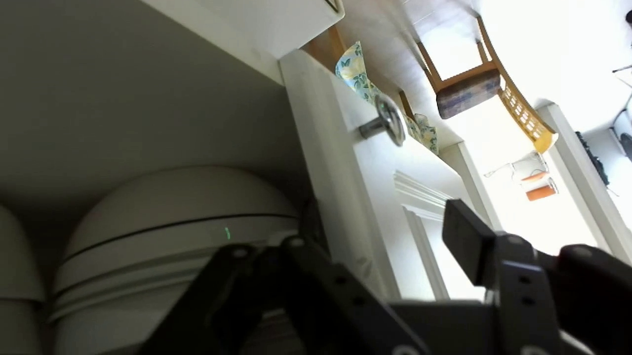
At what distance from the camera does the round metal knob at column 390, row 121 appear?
18cm.
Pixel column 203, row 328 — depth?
8cm.
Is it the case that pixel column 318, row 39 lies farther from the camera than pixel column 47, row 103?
Yep.
